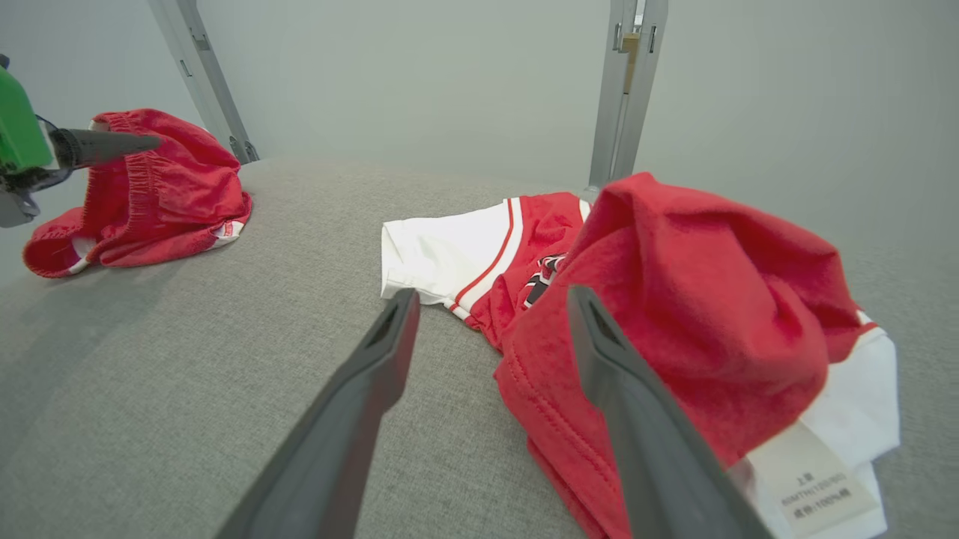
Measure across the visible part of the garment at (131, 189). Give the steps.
Physical span ≈ 13.9 cm
Edge pixels: (120, 112), (142, 264)
Span in pixels = sqrt((142 - 120)^2 + (264 - 112)^2) = 154 px
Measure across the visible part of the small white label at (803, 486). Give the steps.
Physical span ≈ 2.7 cm
Edge pixels: (776, 504), (841, 461)
Span in pixels = sqrt((841 - 776)^2 + (504 - 461)^2) = 78 px
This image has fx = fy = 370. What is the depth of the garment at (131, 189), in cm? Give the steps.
Depth = focal length * physical span / span in pixels = 370 * 13.9 / 154 = 33.4 cm
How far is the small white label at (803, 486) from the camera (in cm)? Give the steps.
Depth = focal length * physical span / span in pixels = 370 * 2.7 / 78 = 12.8 cm
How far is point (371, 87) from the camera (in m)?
0.800
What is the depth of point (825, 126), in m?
0.513
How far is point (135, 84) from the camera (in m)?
0.764
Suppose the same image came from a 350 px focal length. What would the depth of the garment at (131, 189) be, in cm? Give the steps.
Depth = focal length * physical span / span in pixels = 350 * 13.9 / 154 = 31.6 cm
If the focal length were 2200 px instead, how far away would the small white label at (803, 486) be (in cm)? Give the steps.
Depth = focal length * physical span / span in pixels = 2200 * 2.7 / 78 = 76.2 cm
